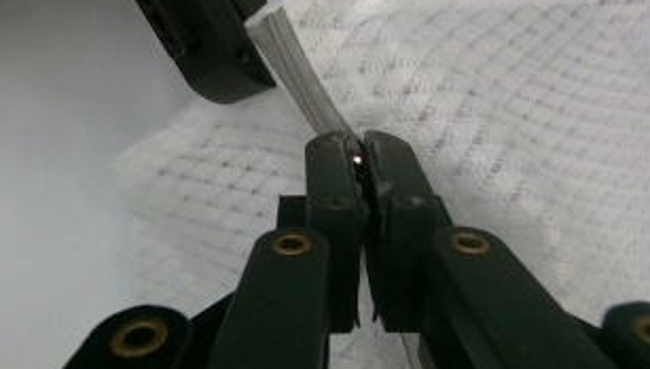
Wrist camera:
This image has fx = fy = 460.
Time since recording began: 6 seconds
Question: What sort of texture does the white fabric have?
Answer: It has an open, mesh-like texture with rows of small holes.

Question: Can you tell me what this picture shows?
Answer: A black gripper is pinching a grey strip over a white mesh fabric, with part of another black device visible at the top.

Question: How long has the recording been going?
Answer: 6 seconds

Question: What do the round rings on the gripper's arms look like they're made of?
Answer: They look like they're made of a brass-coloured metal.

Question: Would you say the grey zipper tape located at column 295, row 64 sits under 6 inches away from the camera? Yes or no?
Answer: yes

